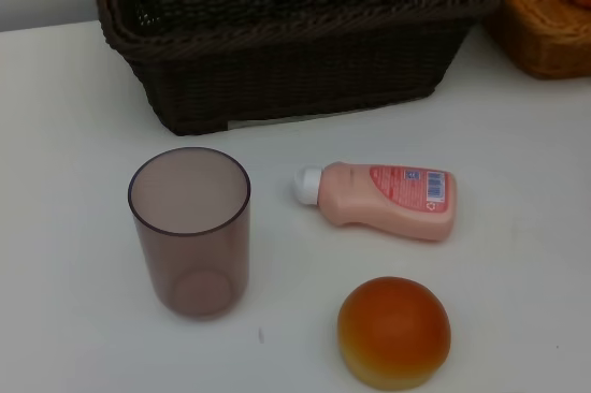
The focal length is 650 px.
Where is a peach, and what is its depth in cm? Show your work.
Pixel: (394, 332)
Endpoints: (337, 333), (450, 333)
Span in the image = 450 - 337 = 113 px
Physical span ~ 6.6 cm
Distance from the camera = focal length * physical span / span in the image = 650 * 6.6 / 113 = 38.0 cm
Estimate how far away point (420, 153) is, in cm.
52.2
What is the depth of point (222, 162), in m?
0.382
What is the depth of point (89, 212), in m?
0.483
